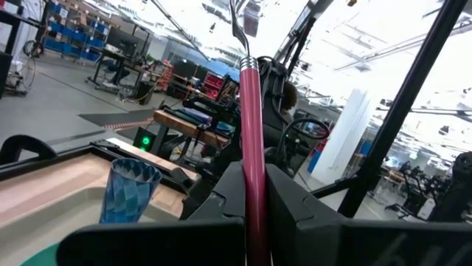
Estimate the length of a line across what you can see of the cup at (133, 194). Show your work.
Actual size ~ 7.4 cm
Edges: (106, 188), (150, 198)
Size in pixels = sqrt((150 - 106)**2 + (198 - 188)**2) = 45 px
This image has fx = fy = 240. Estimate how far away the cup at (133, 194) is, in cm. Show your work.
Depth = focal length * actual size / size in pixels = 240 * 7.4 / 45 = 39.5 cm
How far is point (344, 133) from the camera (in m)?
4.729
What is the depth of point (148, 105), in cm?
537.8
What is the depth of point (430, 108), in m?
4.341
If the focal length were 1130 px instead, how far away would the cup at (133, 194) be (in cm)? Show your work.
Depth = focal length * actual size / size in pixels = 1130 * 7.4 / 45 = 185.8 cm
